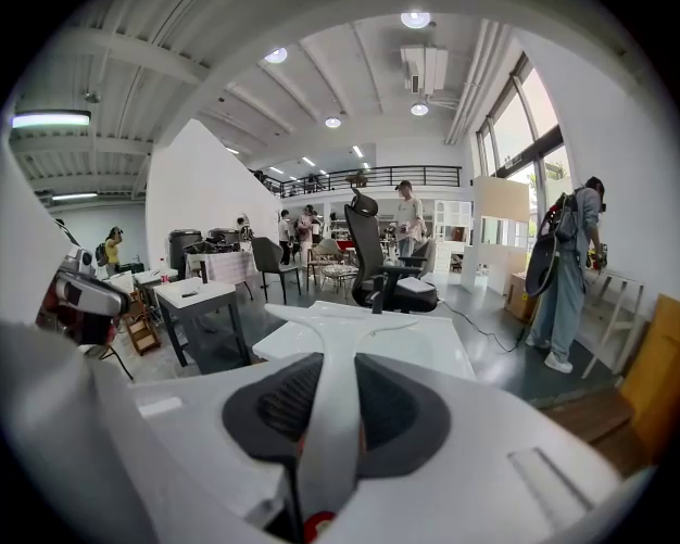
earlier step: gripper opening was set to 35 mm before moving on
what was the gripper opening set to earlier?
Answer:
it was set to 35 mm.
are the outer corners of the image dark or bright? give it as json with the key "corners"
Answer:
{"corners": "dark"}
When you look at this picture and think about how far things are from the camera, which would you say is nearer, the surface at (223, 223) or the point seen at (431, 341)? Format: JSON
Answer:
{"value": "point seen at (431, 341)"}
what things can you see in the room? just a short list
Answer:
people, chairs, tables, ceiling lights, windows, a railing
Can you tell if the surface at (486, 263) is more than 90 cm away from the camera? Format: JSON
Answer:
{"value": true}
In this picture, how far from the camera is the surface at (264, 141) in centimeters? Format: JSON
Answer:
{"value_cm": 557}
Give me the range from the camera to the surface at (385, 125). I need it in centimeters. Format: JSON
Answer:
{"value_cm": 470}
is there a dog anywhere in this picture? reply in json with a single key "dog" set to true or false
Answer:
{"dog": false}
